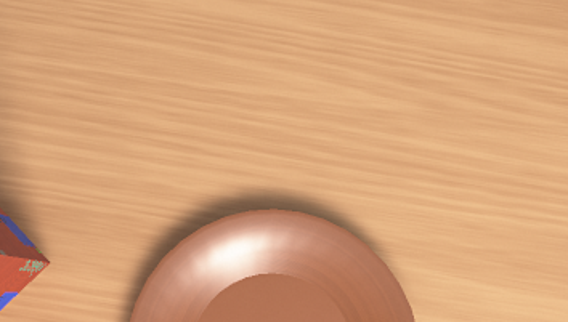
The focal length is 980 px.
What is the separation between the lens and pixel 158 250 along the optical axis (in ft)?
1.975

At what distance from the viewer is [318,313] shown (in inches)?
23.42

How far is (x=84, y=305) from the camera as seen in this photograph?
0.597 m

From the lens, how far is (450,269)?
23.78 inches

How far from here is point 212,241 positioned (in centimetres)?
58.8

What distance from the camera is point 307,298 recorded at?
59.6 centimetres

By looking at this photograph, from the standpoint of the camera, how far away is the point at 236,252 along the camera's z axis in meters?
0.592
